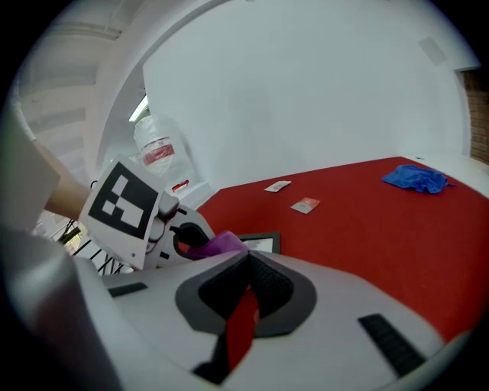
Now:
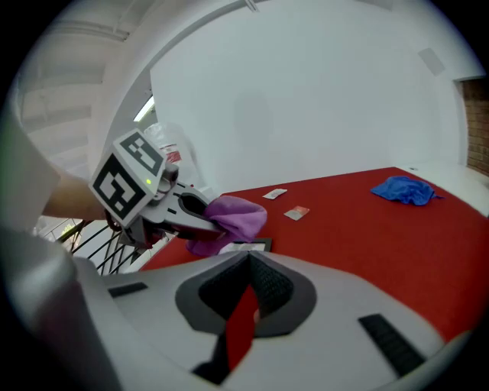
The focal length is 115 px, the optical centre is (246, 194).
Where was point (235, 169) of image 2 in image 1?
[233, 161]
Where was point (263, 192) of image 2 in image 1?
[264, 185]
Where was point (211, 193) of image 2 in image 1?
[208, 189]
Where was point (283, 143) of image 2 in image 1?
[284, 131]
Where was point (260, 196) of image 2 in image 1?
[262, 189]
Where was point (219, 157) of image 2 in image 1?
[216, 150]
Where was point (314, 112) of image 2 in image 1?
[316, 98]
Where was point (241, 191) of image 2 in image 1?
[241, 185]
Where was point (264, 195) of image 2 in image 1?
[266, 188]
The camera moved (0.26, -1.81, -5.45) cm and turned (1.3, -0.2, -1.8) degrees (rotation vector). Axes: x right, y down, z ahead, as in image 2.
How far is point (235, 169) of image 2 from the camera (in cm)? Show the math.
In image 1: (233, 161)
Lens distortion: small
Corrected for the turn = (233, 161) rotated by (-1.3, 0.2, 1.8) degrees = (234, 163)
Shift in y = 163 - 169 = -6 px, too small to triangulate
Depth by eye ≈ 73.7 cm
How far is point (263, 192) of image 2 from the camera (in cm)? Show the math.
In image 1: (264, 185)
Lens distortion: small
Corrected for the turn = (264, 185) rotated by (-1.3, 0.2, 1.8) degrees = (265, 188)
Shift in y = 188 - 192 = -4 px, too small to triangulate
Depth by eye ≈ 63.4 cm
